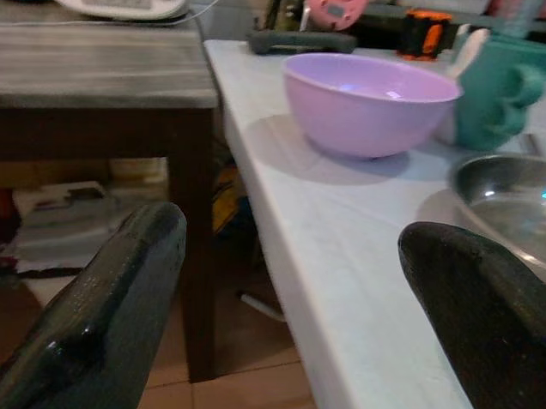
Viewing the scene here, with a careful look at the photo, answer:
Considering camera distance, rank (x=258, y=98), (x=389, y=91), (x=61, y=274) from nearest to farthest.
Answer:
(x=389, y=91), (x=258, y=98), (x=61, y=274)

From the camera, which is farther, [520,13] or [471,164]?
[520,13]

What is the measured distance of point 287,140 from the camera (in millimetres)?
312

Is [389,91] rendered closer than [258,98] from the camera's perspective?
Yes

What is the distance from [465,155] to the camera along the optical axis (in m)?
0.314

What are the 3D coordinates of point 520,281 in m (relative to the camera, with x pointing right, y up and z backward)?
(0.046, -0.014, -0.064)

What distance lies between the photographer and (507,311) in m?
0.062

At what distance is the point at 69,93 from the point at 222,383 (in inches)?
28.83

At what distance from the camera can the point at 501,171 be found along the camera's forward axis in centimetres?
24.5

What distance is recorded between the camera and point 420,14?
0.652 meters

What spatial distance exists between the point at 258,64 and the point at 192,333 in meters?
0.541

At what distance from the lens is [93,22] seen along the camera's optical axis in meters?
0.636

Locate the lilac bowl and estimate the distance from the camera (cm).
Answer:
(370, 100), 22.6 cm

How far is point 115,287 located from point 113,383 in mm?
17

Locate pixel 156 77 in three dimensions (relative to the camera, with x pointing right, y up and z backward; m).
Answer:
(-0.142, 0.155, -0.426)

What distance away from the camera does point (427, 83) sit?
30.6cm

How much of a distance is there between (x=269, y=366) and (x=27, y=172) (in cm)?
77.3

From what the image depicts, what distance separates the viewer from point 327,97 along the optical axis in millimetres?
238
